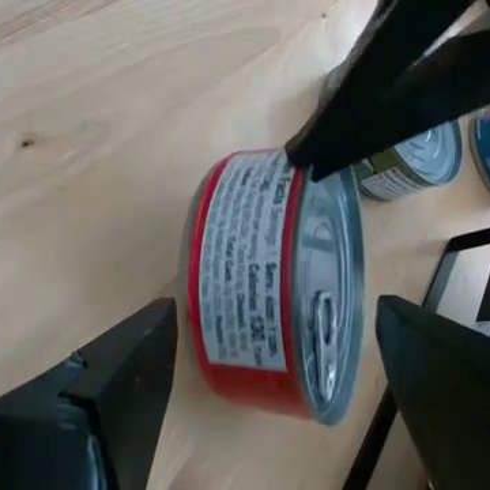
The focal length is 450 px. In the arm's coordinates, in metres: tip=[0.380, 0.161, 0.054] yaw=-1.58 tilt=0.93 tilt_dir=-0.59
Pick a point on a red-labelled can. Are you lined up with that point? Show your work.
Red-labelled can: pixel (259, 285)
Spot straight below the gripper: (275, 321)
Gap right in the picture ≈ -0.007 m
Gap up in the picture ≈ 0.007 m
Picture right, in the arm's axes = (cos(yaw), sin(yaw)) = (cos(-1.58), sin(-1.58)) = (-0.009, -1.000)
Picture up, in the arm's axes = (-sin(yaw), cos(yaw)) = (1.000, -0.009)
Move = gap right × picture right + gap up × picture up = -0.007 × (-0.009, -1.000) + 0.007 × (1.000, -0.009) = (0.007, 0.007) m
Target = tip + move = (0.380, 0.161) + (0.007, 0.007) = (0.387, 0.168) m
Distance to move = √(0.007² + 0.007²) = 0.010 m
Lined up (within 0.02 m)? 0.010 < 0.02, so yes
